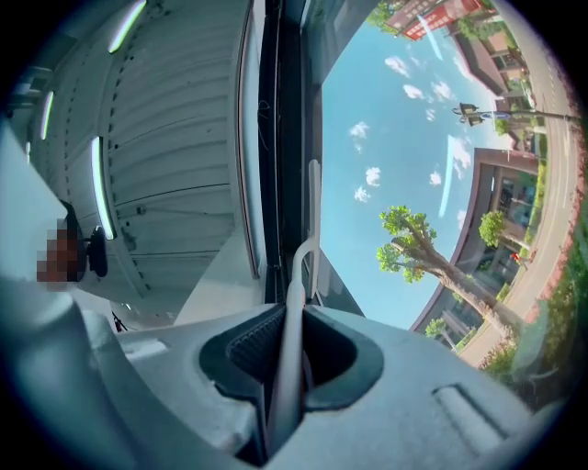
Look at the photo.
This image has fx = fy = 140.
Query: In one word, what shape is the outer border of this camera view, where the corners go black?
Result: Round
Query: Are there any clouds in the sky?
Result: Yes, a few small white ones.
Query: Need depth of point (288, 177) from the camera.
Result: 30.1 cm.
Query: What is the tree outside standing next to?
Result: The tree is next to a building.
Query: hey which is further back, point (323, 337) or the spot at (296, 302)
Result: The spot at (296, 302).
